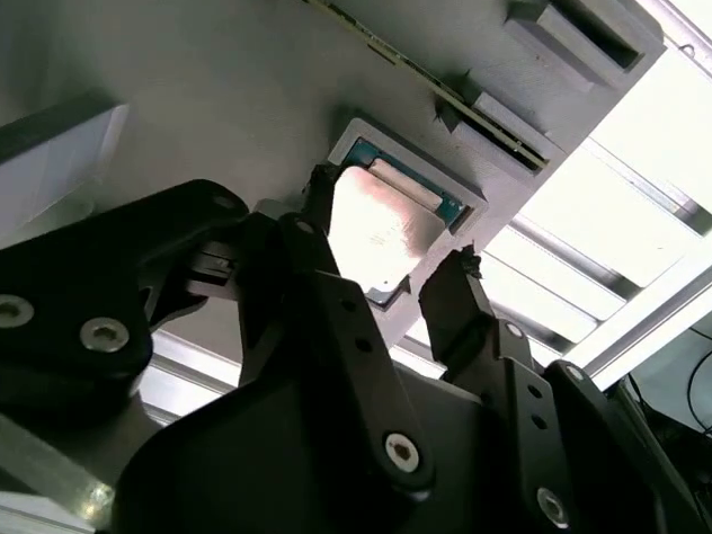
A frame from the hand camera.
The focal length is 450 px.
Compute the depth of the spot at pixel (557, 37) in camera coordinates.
Maybe 0.119 m.

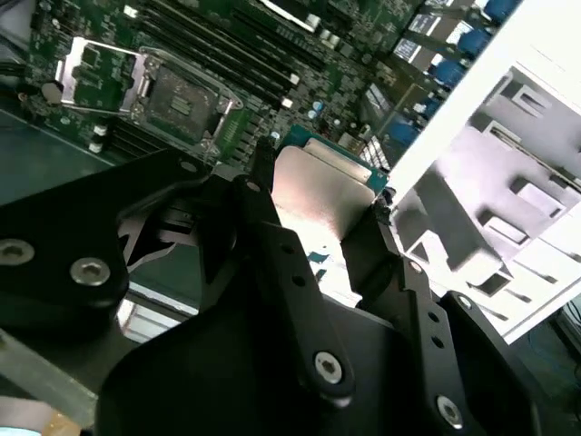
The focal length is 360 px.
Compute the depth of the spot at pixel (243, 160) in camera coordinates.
Maybe 0.370 m.

